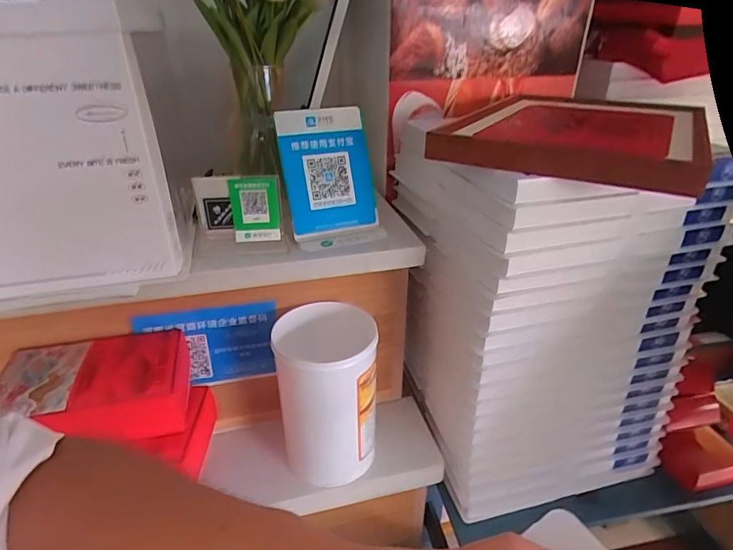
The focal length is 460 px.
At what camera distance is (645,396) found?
2.147 feet

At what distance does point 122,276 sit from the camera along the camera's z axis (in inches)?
18.37

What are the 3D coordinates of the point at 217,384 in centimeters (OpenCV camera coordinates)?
(-21.0, 15.4, 63.7)

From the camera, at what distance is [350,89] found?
0.86m

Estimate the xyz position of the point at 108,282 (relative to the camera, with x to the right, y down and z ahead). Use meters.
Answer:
(-0.264, 0.008, 0.464)

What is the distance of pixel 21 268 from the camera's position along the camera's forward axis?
0.44 meters

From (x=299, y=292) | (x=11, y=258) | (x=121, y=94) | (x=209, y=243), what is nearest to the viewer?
(x=121, y=94)

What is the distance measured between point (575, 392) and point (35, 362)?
66.9 centimetres

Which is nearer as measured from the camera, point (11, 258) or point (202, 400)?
point (11, 258)

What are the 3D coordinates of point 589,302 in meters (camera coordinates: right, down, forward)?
(0.266, 0.033, 0.548)

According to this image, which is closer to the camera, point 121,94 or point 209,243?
point 121,94

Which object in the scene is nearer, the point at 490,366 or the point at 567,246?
the point at 567,246

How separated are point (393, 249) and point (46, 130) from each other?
362mm

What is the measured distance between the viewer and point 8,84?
14.39 inches

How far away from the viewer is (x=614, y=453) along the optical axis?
688 mm

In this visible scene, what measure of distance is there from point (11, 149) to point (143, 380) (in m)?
0.26

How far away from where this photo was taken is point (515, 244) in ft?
1.56

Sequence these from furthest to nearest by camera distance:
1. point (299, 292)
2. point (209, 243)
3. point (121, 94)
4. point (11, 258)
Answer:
1. point (299, 292)
2. point (209, 243)
3. point (11, 258)
4. point (121, 94)

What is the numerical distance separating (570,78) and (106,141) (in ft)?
2.32

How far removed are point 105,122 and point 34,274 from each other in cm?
17.3

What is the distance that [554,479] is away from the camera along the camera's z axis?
0.69m

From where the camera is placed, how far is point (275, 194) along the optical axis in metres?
0.53

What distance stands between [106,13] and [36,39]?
0.06 m
